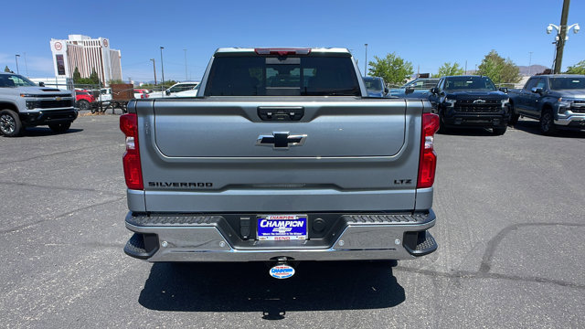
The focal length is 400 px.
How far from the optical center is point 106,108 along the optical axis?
77.5 ft

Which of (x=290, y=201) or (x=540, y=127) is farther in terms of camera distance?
(x=540, y=127)

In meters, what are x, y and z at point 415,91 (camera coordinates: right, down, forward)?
(6.47, -3.83, 21.03)

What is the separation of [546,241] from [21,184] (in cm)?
795

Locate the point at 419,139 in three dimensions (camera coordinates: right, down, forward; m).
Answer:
(0.85, -0.17, 2.70)

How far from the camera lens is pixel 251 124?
262 cm

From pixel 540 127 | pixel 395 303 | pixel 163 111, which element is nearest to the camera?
pixel 163 111

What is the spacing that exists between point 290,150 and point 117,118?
2106 cm

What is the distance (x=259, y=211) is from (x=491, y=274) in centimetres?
232

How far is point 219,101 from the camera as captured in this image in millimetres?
2625

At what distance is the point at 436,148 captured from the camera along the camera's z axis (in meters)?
10.6

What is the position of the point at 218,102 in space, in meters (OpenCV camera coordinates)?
(-0.49, -0.40, 2.61)

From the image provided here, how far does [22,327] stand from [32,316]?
0.45ft

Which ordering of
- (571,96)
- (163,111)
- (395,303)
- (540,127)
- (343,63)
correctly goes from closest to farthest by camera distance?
(163,111), (395,303), (343,63), (571,96), (540,127)

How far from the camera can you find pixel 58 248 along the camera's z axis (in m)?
4.24

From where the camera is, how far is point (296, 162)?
2.65 meters

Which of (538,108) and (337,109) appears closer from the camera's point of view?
(337,109)

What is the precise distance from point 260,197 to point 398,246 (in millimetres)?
992

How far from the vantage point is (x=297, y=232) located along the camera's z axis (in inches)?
109

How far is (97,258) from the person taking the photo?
3.99 metres

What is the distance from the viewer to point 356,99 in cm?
290

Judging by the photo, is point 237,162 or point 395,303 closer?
point 237,162

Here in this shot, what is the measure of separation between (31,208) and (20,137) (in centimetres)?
946
